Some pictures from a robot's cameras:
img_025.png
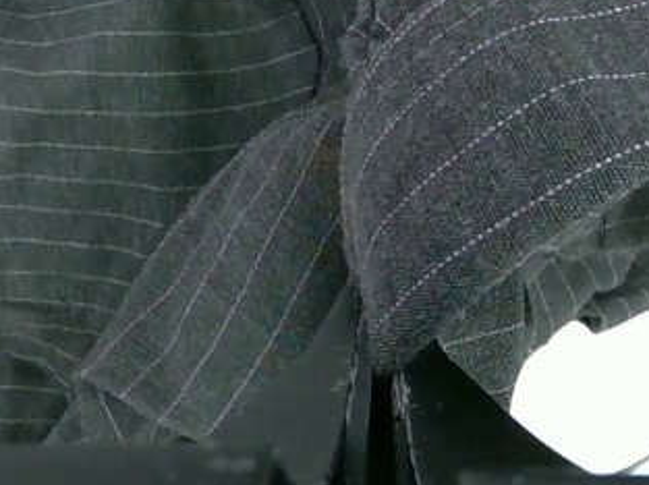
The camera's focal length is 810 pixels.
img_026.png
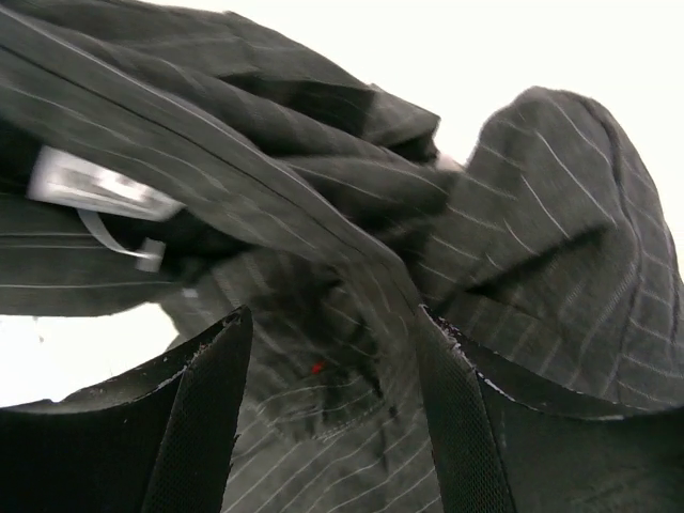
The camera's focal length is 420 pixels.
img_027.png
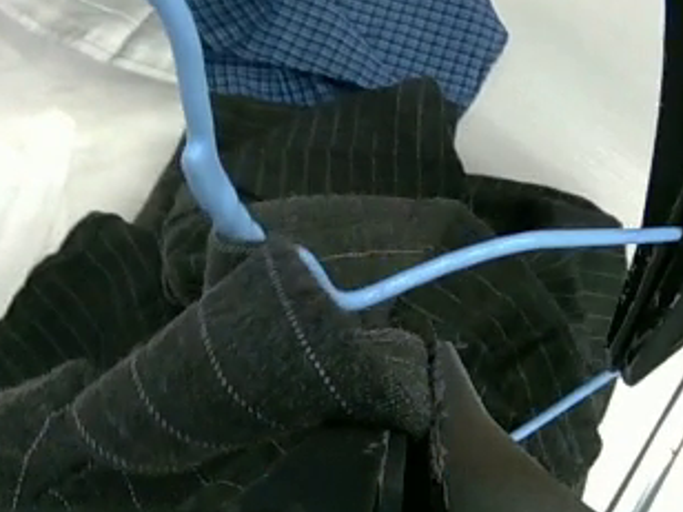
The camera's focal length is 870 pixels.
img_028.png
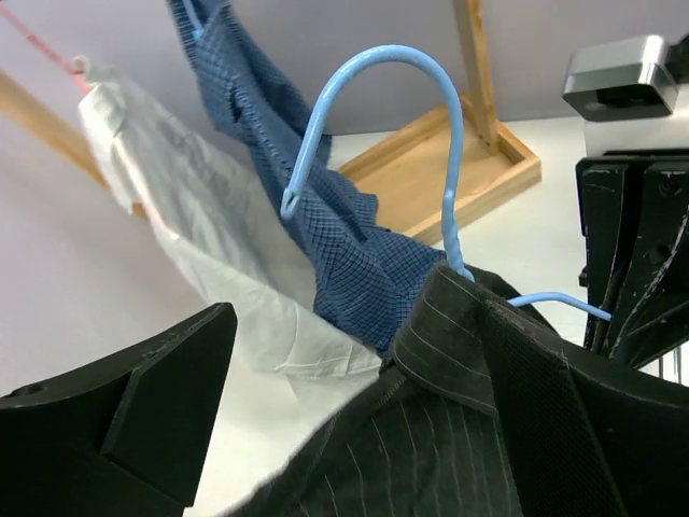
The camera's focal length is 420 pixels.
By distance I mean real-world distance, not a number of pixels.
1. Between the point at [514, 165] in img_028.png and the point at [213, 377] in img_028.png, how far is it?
711 mm.
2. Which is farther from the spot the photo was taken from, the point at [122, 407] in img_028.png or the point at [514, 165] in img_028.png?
The point at [514, 165] in img_028.png.
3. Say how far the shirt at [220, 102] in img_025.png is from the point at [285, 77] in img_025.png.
23 mm.
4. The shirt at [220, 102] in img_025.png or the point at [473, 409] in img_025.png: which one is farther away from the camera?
The shirt at [220, 102] in img_025.png.
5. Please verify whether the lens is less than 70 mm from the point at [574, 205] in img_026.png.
Nope.
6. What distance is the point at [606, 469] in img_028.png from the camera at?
73 mm.
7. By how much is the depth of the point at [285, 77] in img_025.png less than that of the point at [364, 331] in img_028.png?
319 mm.
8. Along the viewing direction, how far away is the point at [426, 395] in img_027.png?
117 mm.
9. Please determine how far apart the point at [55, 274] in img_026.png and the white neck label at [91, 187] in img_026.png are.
33 mm.
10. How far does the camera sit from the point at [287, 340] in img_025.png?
175 mm.
